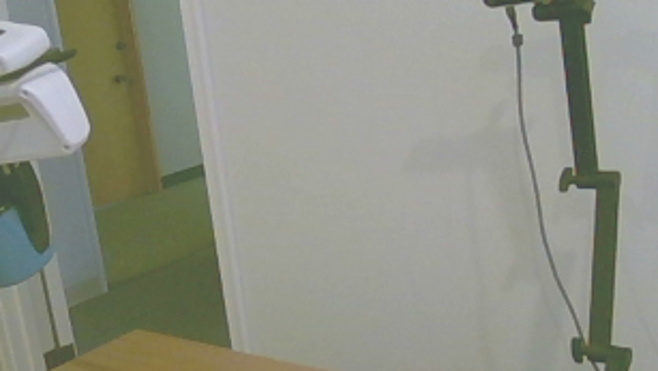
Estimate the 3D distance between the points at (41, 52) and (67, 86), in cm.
3.4
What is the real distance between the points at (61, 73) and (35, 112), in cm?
3.9
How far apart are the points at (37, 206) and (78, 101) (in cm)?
12.3
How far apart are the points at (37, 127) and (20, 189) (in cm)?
8.1
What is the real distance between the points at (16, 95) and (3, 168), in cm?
8.7
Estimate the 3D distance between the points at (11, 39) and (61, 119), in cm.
7.4
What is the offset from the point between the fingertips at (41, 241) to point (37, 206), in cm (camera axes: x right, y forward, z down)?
0.2, -2.3, -3.2
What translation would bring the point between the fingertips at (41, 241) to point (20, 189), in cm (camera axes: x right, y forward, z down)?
-0.8, -4.4, -4.7
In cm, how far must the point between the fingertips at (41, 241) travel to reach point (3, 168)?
8.6
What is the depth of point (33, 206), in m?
0.782
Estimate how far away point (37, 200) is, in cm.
78.8
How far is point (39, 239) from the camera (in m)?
0.795
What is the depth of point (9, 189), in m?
0.773
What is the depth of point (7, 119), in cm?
71.8
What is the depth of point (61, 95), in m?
0.702
